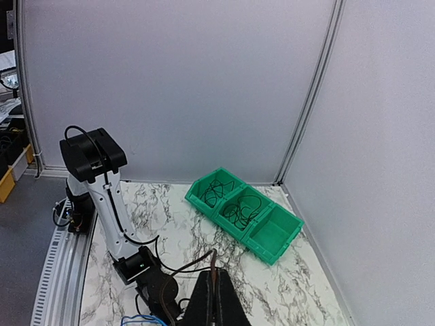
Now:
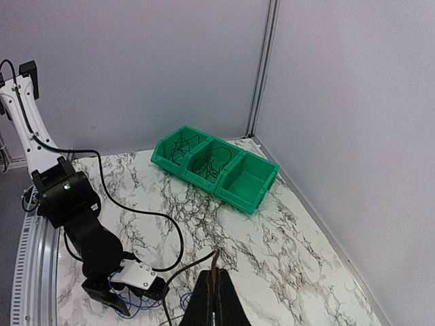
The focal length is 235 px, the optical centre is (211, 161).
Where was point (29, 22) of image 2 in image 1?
[84, 41]
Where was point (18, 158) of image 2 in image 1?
[52, 166]
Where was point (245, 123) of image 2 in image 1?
[277, 171]
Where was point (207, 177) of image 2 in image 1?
[235, 222]
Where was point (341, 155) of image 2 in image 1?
[362, 223]
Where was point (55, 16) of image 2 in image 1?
[110, 40]
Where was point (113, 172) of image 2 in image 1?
[147, 201]
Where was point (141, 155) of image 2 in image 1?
[174, 189]
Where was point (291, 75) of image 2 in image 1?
[329, 137]
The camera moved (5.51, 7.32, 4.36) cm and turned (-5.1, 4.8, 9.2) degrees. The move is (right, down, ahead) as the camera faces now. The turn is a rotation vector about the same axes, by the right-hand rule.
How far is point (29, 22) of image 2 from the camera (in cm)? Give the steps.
In image 1: (84, 41)
Lens distortion: too large to triangulate
Depth ≈ 47.6 cm
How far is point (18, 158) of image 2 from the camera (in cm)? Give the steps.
In image 1: (52, 166)
Lens distortion: too large to triangulate
Depth ≈ 70.8 cm
